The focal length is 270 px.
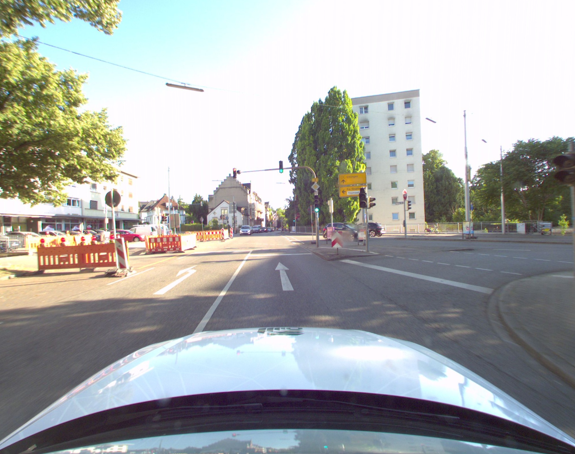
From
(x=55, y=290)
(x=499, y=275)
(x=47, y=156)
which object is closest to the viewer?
(x=55, y=290)

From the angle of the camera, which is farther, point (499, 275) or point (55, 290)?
point (499, 275)

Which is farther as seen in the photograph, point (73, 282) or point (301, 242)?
point (301, 242)

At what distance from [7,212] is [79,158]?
997 inches

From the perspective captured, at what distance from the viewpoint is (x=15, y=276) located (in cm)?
987

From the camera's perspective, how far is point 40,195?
44.9 feet

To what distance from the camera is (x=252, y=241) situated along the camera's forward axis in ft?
86.4

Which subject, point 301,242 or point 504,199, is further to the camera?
point 504,199

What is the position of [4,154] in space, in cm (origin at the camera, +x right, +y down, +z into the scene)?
(-1094, -278, 1011)

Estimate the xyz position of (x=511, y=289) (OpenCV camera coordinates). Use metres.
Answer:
(4.77, 1.32, 6.10)

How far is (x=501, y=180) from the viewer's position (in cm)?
2890

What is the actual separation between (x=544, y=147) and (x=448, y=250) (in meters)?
20.6

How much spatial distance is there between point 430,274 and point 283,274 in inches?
175

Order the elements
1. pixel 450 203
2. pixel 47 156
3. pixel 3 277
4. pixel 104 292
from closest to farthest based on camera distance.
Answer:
pixel 104 292, pixel 3 277, pixel 47 156, pixel 450 203

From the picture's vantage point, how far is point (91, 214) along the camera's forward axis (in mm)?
41699

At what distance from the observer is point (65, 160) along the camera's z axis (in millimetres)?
11424

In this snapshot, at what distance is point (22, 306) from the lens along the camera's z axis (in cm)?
565

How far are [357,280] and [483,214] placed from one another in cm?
8083

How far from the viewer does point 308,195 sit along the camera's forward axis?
45.2 m

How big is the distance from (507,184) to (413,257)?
2464 cm

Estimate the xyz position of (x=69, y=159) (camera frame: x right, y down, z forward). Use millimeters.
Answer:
(-9144, -2772, 11082)

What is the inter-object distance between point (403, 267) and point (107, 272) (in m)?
11.0

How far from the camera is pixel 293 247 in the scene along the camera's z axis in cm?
1891
